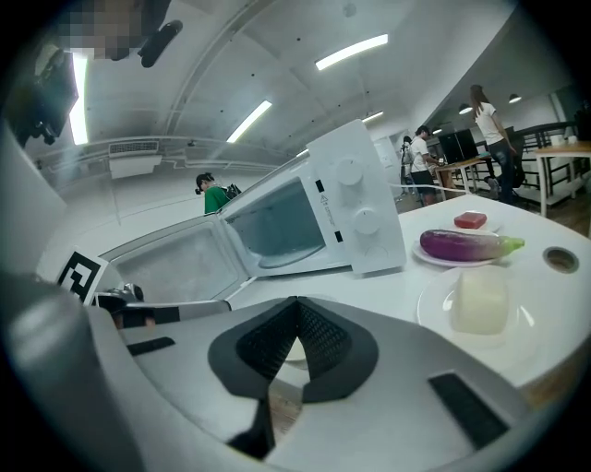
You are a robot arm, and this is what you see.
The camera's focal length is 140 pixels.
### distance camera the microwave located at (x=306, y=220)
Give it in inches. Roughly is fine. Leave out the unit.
22

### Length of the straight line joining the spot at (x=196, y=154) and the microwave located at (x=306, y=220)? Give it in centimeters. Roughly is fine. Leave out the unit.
356

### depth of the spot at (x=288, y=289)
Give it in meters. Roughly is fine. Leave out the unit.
0.31

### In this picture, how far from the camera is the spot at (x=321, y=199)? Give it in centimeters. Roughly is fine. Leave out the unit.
25

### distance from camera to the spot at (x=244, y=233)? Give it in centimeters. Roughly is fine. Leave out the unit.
46

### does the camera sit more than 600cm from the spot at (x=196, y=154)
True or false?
false

